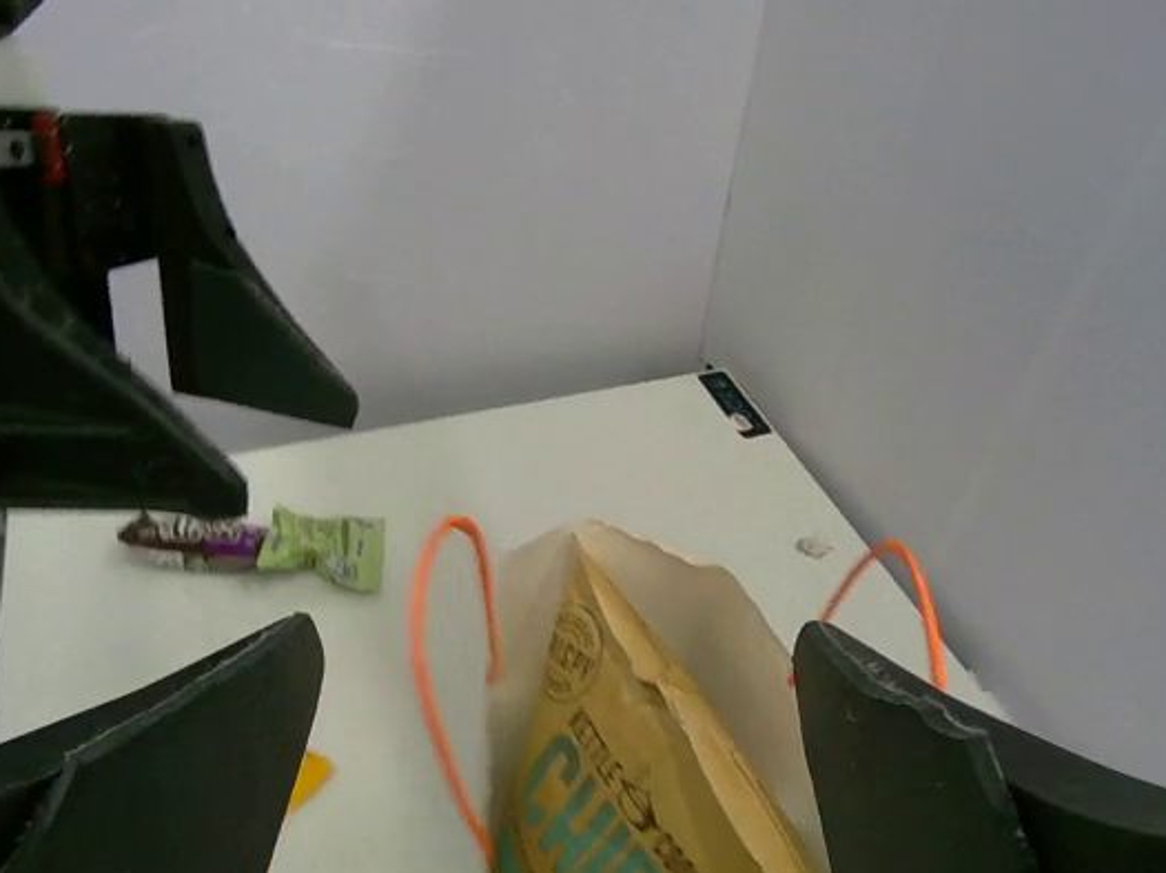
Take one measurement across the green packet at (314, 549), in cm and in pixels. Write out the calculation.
Actual span ≈ 9.5 cm
Edges: (261, 543), (382, 557)
Apparent span = √((382 − 261)² + (557 − 543)²) = 122 px
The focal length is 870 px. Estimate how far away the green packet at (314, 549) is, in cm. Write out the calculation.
Depth = focal length × actual span / apparent span = 870 × 9.5 / 122 = 67.7 cm
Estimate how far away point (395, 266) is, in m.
0.776
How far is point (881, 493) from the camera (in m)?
0.764
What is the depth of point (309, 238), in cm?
72.8
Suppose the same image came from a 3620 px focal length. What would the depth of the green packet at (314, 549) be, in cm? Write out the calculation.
Depth = focal length × actual span / apparent span = 3620 × 9.5 / 122 = 281.9 cm
